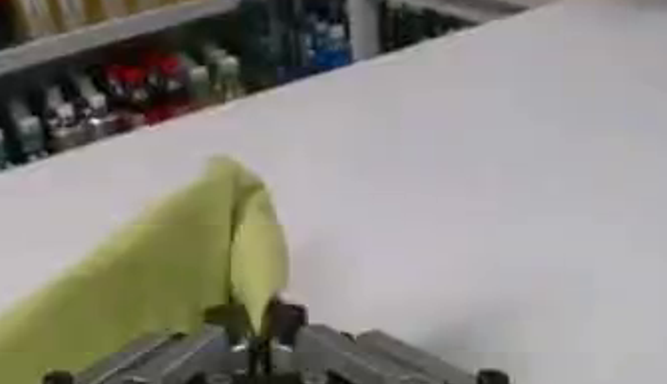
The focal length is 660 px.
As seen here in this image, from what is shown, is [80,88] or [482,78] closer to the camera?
[482,78]

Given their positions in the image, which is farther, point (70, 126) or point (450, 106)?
point (70, 126)

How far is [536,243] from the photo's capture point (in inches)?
15.11

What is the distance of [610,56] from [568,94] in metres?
0.088

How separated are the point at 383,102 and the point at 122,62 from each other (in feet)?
3.159

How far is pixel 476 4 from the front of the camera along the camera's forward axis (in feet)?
3.132

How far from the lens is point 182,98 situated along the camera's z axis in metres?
1.309

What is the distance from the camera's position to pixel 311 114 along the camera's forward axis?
0.564 m

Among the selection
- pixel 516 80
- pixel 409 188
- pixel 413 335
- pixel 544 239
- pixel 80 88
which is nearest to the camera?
pixel 413 335

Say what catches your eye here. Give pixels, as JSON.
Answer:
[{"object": "cloth", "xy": [74, 317]}]

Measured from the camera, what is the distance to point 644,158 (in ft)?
1.493

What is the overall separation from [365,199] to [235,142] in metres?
0.143

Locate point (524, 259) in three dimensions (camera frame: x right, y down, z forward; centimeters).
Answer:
(9.8, 3.5, 37.2)

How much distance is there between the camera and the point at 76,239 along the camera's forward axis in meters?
0.421

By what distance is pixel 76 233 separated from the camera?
42.8 centimetres

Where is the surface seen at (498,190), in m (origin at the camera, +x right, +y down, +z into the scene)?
(0.100, -0.002, 0.436)

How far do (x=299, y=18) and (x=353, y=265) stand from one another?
991 millimetres

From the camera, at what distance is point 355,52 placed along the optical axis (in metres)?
1.307
